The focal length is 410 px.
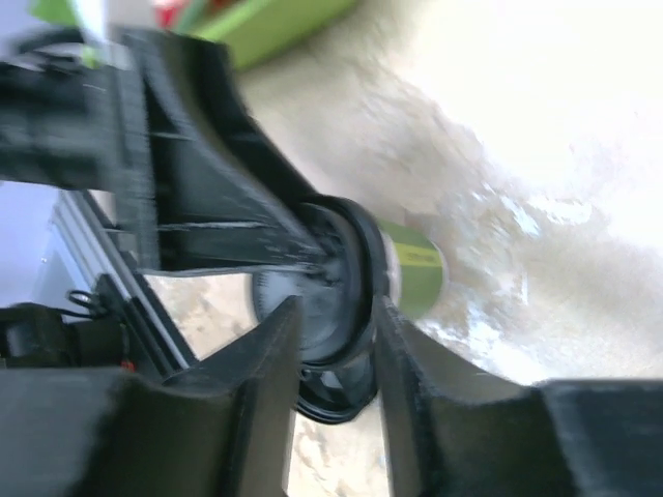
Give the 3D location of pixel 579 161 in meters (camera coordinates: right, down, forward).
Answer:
(0.139, -0.054, 0.234)

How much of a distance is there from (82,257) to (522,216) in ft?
1.996

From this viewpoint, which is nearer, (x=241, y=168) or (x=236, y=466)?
(x=236, y=466)

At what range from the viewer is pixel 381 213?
31.0 centimetres

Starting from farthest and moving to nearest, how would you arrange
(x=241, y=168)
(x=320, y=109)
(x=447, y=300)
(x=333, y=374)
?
(x=320, y=109) → (x=333, y=374) → (x=447, y=300) → (x=241, y=168)

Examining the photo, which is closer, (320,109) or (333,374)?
(333,374)

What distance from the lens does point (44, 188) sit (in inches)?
24.88

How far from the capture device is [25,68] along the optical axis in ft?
0.613

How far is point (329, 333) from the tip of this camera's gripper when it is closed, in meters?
0.046

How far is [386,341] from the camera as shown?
0.101 metres

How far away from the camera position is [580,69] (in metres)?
0.234

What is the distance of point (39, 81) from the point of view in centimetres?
18.3

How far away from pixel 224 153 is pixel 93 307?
474 mm

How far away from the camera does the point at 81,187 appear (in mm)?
200

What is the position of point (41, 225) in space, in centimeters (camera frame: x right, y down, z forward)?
(-49.0, -4.9, 66.3)

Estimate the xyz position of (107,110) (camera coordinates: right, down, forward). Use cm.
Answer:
(-9.4, -5.9, 16.4)

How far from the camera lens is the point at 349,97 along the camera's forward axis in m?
0.328

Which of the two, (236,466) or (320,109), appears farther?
(320,109)

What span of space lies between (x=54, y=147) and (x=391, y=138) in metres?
0.212

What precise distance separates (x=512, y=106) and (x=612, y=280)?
0.396 ft

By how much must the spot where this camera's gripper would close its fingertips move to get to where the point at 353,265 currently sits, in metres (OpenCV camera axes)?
(0.008, -0.013, 0.034)

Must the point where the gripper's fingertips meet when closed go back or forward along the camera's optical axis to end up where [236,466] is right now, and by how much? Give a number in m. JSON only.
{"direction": "back", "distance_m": 0.089}

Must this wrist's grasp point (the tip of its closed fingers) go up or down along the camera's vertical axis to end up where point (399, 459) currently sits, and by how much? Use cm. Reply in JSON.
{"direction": "down", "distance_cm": 1.8}

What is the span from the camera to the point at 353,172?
326 millimetres

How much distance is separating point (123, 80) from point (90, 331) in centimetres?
40.8

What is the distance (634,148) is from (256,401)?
0.808ft

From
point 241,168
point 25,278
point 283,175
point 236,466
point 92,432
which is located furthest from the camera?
point 25,278
